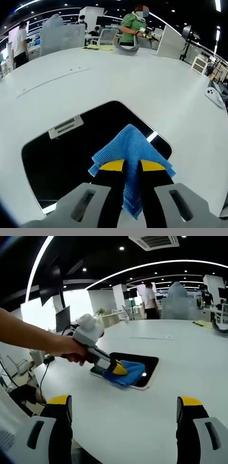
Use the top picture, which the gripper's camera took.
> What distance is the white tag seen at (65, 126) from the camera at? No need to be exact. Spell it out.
Sixteen centimetres
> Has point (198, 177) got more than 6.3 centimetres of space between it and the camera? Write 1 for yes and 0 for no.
1
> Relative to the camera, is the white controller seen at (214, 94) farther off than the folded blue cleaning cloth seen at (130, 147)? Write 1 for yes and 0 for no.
1
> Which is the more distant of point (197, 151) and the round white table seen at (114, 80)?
The round white table seen at (114, 80)
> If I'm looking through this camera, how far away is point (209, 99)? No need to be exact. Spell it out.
Thirty-three centimetres
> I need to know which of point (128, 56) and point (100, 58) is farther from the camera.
Point (128, 56)
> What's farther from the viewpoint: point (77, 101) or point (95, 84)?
Point (95, 84)
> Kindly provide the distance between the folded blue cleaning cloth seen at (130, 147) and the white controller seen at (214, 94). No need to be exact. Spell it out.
Fifty-two centimetres
